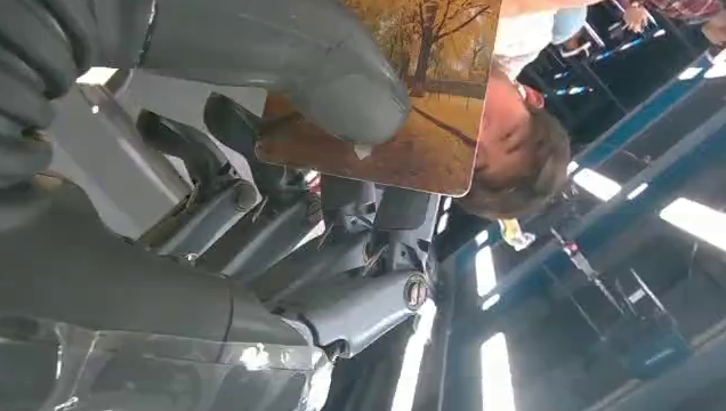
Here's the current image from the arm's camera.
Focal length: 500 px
The distance from the camera to point [128, 169] minus the distance to point [321, 158] comes out to 128.8 centimetres.
The distance from the camera to point [348, 163] comes out to 12.6 centimetres.
Looking through the camera, point [77, 148] is about 132.2 centimetres away.
The straight-line distance between point [321, 158] and point [77, 148] is 141.1 centimetres.
Taking depth into account, point [128, 169] and point [348, 163] are 144.8 centimetres apart.
